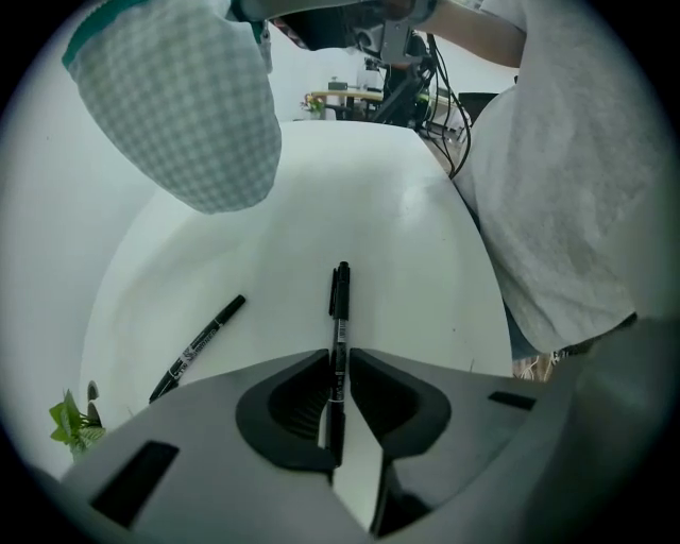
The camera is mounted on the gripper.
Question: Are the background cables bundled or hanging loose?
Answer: hanging loose

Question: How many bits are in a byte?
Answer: eight

Question: Determine the additional camera distance of pixel x=468, y=272 over the held pen near x=340, y=304. Round it.
Answer: about 0.02 meters

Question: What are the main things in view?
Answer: two black pens, a checked cloth item, a white table, a person

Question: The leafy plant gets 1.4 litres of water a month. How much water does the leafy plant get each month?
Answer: The leafy plant gets 1.4 litres of water a month.

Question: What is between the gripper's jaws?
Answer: A black pen is between the gripper's jaws.

